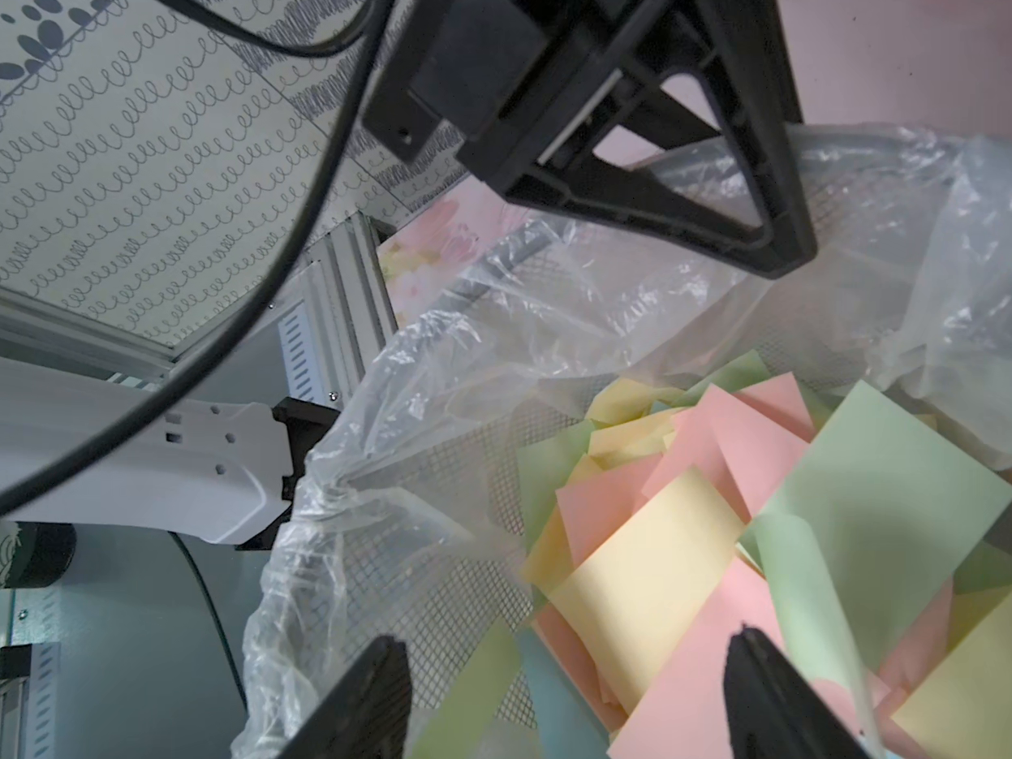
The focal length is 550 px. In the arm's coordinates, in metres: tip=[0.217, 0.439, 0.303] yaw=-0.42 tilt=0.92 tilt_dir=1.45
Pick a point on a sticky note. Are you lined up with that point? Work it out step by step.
Sticky note: pixel (635, 591)
Where the gripper would land if lowered vertically: (671, 630)
Error right in the image ≈ -0.013 m
Error up in the image ≈ 0.011 m
Image right, in the arm's axes = (cos(yaw), sin(yaw)) = (cos(-0.42), sin(-0.42)) = (0.913, -0.408)
Image up, in the arm's axes = (-sin(yaw), cos(yaw)) = (0.408, 0.913)
Move = error right × image right + error up × image up = -0.013 × (0.913, -0.408) + 0.011 × (0.408, 0.913) = (-0.007, 0.015) m
Goal = tip + move = (0.217, 0.439) + (-0.007, 0.015) = (0.210, 0.454) m
Distance to move = √((-0.007)² + 0.015²) = 0.017 m
Lined up (within 0.02 m)? 0.017 < 0.02, so yes
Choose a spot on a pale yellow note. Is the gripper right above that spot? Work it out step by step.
Pale yellow note: pixel (625, 442)
Where the gripper would land if lowered vertically: (671, 630)
Error right in the image ≈ -0.017 m
Error up in the image ≈ 0.065 m
Image right, in the arm's axes = (cos(yaw), sin(yaw)) = (cos(-0.42), sin(-0.42)) = (0.913, -0.408)
Image up, in the arm's axes = (-sin(yaw), cos(yaw)) = (0.408, 0.913)
Move = error right × image right + error up × image up = -0.017 × (0.913, -0.408) + 0.065 × (0.408, 0.913) = (0.011, 0.066) m
Goal = tip + move = (0.217, 0.439) + (0.011, 0.066) = (0.228, 0.505) m
Distance to move = √(0.011² + 0.066²) = 0.067 m
Lined up (within 0.02 m)? 0.067 ≥ 0.02, so no
